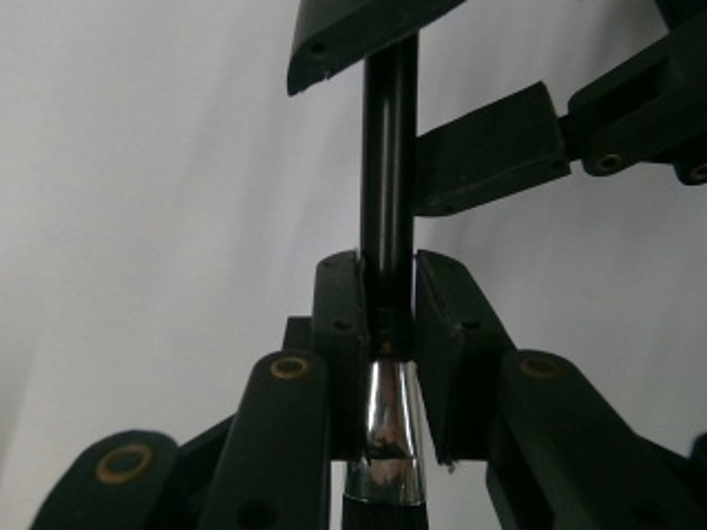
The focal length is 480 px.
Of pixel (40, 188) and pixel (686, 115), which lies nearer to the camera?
Pixel (686, 115)
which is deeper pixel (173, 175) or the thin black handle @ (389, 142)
Pixel (173, 175)
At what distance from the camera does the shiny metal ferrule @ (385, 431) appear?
Around 8.7 cm
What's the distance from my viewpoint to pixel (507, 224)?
Around 17.5 cm
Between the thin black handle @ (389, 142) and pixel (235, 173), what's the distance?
Around 11.0 cm
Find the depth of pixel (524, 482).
Around 6.6 cm
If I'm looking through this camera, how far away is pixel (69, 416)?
Around 19.7 cm
